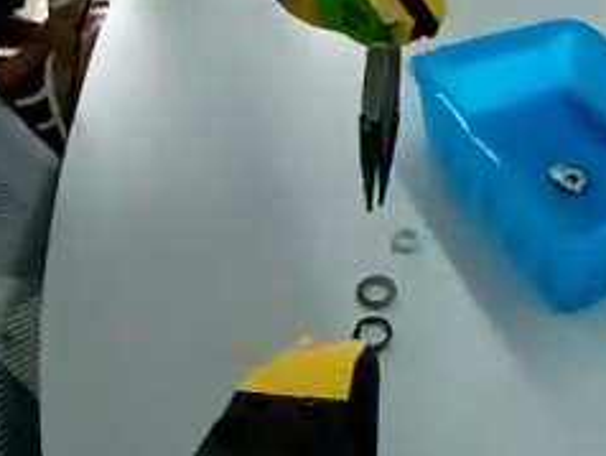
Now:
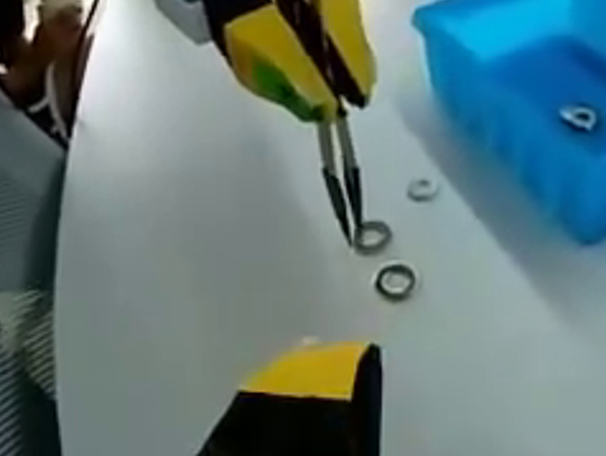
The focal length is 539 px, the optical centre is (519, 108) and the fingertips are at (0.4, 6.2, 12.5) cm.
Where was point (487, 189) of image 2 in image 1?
[470, 248]
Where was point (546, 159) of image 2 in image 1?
[530, 228]
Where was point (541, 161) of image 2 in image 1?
[525, 229]
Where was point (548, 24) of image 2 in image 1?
[548, 75]
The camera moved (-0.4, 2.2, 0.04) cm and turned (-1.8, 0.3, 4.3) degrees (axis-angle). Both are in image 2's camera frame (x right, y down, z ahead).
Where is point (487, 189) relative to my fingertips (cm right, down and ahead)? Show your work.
Same point in image 1: (470, 248)
Lens distortion: too large to triangulate
Depth ≈ 26.0 cm
Right of the camera = (x − centre x) × depth ÷ focal length = (487 − 519) × 26.0 ÷ 539 = -1.5 cm
Down from the camera = (y − centre y) × depth ÷ focal length = (189 − 108) × 26.0 ÷ 539 = 3.9 cm
Offset = (right, down, depth) − fingertips = (-1.5, 3.9, 26.0) − (0.4, 6.2, 12.5) = (-1.9, -2.3, 13.5) cm
Between the fingers? no
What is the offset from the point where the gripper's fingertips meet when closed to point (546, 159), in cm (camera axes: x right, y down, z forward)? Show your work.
Same point in image 1: (530, 228)
Lens distortion: small
With the camera's turn undone = (530, 228) rotated by (1.8, -0.3, -4.3) degrees = (535, 209)
Shift in y = 209 − 159 = 50 px
Pixels from centre = 209 − 108 = 101 px
Depth = (focal length × move down − pixels from centre × move ahead) ÷ shift = (539 × 2.2 − 101 × 0.04) ÷ 50 = (1185.8 − 4.04) ÷ 50 = 1181.76 ÷ 50 = 23.6 cm
Right of the camera = (x − centre x) × depth ÷ focal length = (546 − 519) × 23.6 ÷ 539 = 1.2 cm
Down from the camera = (y − centre y) × depth ÷ focal length = (159 − 108) × 23.6 ÷ 539 = 2.2 cm
Offset = (right, down, depth) − fingertips = (1.2, 2.2, 23.6) − (0.4, 6.2, 12.5) = (0.8, -4.0, 11.1) cm
Between the fingers? no
